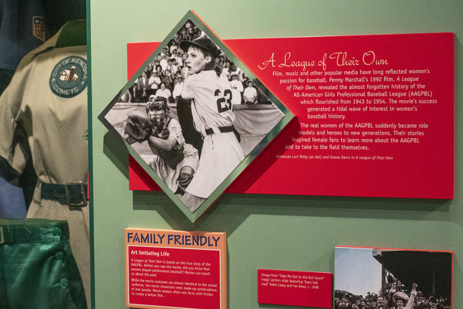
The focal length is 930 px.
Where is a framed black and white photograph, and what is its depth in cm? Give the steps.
Location: (193, 116)
Endpoints: (188, 12), (200, 213)
Size in the image = sqrt((200 - 188)^2 + (213 - 12)^2) = 201 px
True size ≈ 54.0 cm
Distance = focal length * true size / size in the image = 930 * 54.0 / 201 = 249.9 cm
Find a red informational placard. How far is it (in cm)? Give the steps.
Location: (349, 114)
Endpoints: (130, 74), (452, 116)
Size in the image = sqrt((452 - 130)^2 + (116 - 74)^2) = 325 px
True size ≈ 82.7 cm
Distance = focal length * true size / size in the image = 930 * 82.7 / 325 = 236.6 cm
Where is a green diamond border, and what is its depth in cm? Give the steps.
Location: (247, 158)
Endpoints: (186, 12), (207, 209)
Size in the image = sqrt((207 - 186)^2 + (209 - 12)^2) = 198 px
True size ≈ 52.5 cm
Distance = focal length * true size / size in the image = 930 * 52.5 / 198 = 246.6 cm
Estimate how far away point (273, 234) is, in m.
2.487
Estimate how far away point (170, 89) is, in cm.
251.4
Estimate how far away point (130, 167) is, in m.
2.589
